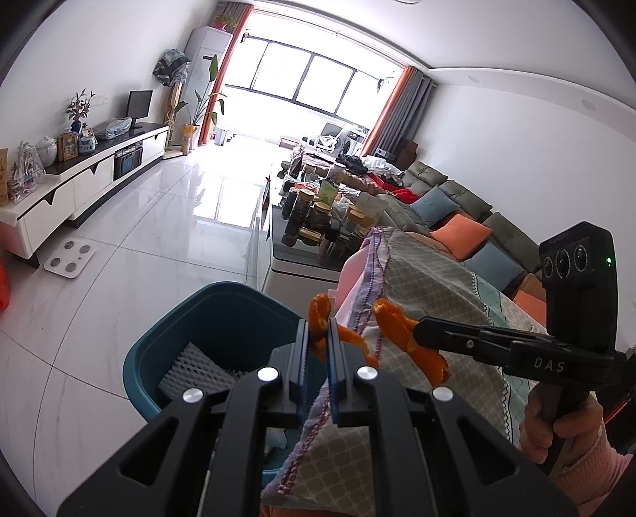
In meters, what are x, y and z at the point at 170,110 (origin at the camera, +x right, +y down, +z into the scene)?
(-1.716, -1.761, 2.008)

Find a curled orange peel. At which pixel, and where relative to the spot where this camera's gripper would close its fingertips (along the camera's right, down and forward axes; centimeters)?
(320, 314), offset (0.0, -1.0, -1.4)

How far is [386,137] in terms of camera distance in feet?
10.622

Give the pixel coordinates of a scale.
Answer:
(72, 259)

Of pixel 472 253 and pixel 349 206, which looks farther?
pixel 472 253

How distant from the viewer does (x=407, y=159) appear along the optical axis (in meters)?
3.152

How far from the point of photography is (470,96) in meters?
2.217

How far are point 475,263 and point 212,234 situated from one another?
1.839 metres

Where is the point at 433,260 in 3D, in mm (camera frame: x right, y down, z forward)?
(222, -6, 445)

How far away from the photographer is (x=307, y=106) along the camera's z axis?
399.3 cm

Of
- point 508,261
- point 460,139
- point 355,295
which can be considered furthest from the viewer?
point 460,139

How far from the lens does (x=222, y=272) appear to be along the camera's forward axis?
49.08 inches

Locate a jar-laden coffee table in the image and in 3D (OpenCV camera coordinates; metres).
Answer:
[314, 223], at (-0.025, -0.184, 1.105)

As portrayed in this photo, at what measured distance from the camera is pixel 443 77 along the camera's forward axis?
2424 mm

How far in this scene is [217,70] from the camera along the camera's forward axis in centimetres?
207.9

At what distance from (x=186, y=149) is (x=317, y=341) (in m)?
3.181

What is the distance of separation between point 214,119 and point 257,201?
173.8cm

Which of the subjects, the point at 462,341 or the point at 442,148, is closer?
the point at 462,341

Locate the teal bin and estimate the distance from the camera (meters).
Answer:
(215,314), 0.287 meters

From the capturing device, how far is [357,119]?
4.260 metres

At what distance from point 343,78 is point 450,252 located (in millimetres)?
4088

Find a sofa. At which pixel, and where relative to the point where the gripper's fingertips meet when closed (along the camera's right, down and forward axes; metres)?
(514,236), offset (1.550, -0.249, 1.357)
